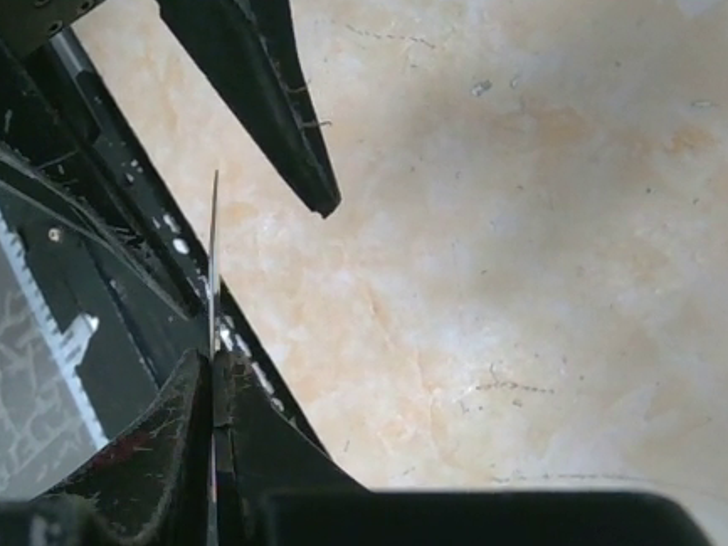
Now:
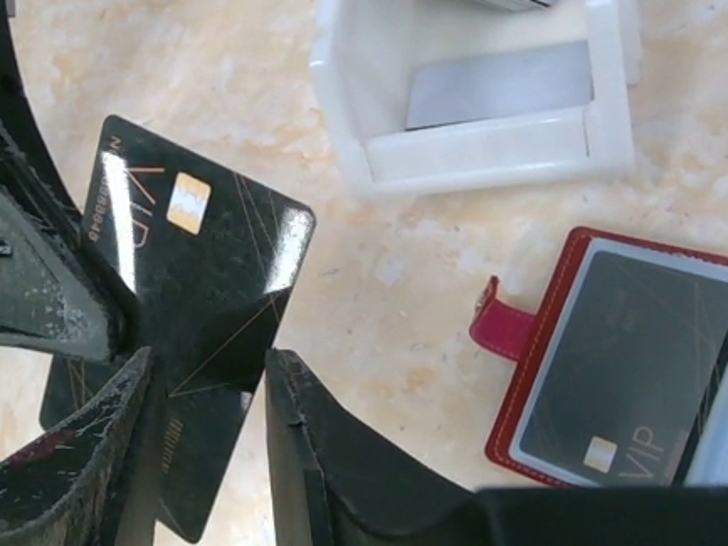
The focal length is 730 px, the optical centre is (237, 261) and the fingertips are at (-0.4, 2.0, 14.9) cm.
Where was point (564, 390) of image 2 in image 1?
out of view
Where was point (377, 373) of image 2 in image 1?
[637, 123]
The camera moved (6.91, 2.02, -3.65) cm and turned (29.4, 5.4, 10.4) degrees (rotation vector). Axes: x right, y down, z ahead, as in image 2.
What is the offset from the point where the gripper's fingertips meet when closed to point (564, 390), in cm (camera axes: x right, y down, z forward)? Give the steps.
In image 1: out of view, so can't triangulate
Depth by eye ≈ 27.5 cm
Right of the camera = (x − centre x) × depth ÷ focal length = (564 − 237) × 27.5 ÷ 730 = 12.3 cm
Down from the camera = (y − centre y) × depth ÷ focal length = (390 − 261) × 27.5 ÷ 730 = 4.9 cm
Offset = (right, down, depth) − fingertips = (12.3, 4.9, 27.5) − (-0.4, 2.0, 14.9) = (12.7, 2.9, 12.6) cm
Between the fingers? no
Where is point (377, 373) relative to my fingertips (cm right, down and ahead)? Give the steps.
In image 1: (637, 123)
Lens distortion: small
With the camera's turn undone = (637, 123) rotated by (-29.4, -5.4, -10.4) degrees = (559, 440)
Parallax in x = 559 − 377 = 182 px
Pixels from centre = 559 − 237 = 322 px
Depth = (focal length × move right − pixels from centre × move ahead) ÷ parallax = (730 × 6.91 − 322 × (-3.65)) ÷ 182 = (5044.3 − (-1175.3)) ÷ 182 = 6219.6 ÷ 182 = 34.2 cm
Right of the camera = (x − centre x) × depth ÷ focal length = (377 − 237) × 34.2 ÷ 730 = 6.6 cm
Down from the camera = (y − centre y) × depth ÷ focal length = (373 − 261) × 34.2 ÷ 730 = 5.2 cm
Offset = (right, down, depth) − fingertips = (6.6, 5.2, 34.2) − (-0.4, 2.0, 14.9) = (7.0, 3.2, 19.3) cm
Between the fingers? no
